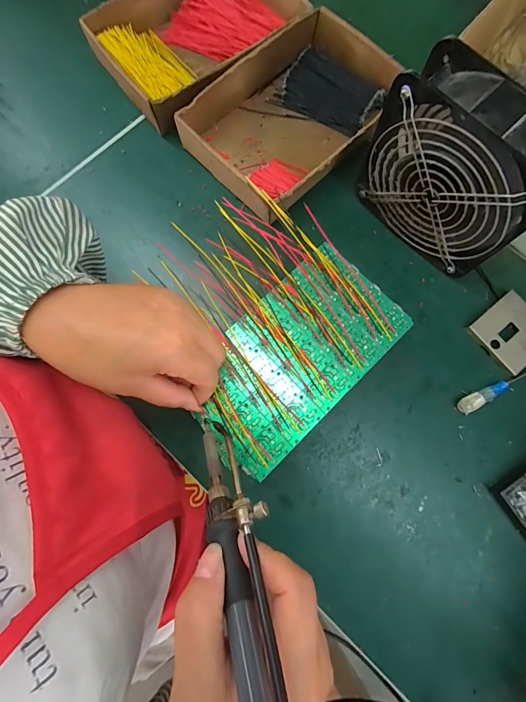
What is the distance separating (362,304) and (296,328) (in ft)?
0.195

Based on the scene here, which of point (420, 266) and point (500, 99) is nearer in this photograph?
point (500, 99)

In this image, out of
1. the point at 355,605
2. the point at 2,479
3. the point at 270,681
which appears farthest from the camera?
the point at 355,605

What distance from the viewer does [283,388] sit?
275 mm

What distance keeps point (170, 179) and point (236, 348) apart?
0.778ft

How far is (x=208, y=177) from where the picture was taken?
38.7 centimetres

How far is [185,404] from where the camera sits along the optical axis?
25.1cm

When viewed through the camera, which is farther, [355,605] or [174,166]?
[174,166]

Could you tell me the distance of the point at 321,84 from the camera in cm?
39.6

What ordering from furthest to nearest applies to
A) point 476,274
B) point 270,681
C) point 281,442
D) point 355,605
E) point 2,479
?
1. point 476,274
2. point 355,605
3. point 281,442
4. point 2,479
5. point 270,681

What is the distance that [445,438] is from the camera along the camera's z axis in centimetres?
33.1

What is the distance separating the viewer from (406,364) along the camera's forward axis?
347 mm

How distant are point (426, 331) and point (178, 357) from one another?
0.261 m

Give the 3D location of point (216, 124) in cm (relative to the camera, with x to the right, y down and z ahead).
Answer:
(-5.3, -26.6, 39.5)

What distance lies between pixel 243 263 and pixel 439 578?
32.5cm

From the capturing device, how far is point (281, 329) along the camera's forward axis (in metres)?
0.283

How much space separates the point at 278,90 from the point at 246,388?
0.368 meters

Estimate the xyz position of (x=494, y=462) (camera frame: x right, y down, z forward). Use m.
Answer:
(0.221, 0.104, 0.326)

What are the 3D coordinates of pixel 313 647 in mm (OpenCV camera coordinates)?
(24, 133, 166)

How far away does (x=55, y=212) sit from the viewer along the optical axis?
0.221 meters

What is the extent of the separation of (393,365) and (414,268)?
10.9cm

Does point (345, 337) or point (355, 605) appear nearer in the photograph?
point (345, 337)

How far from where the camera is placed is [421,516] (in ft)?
1.051
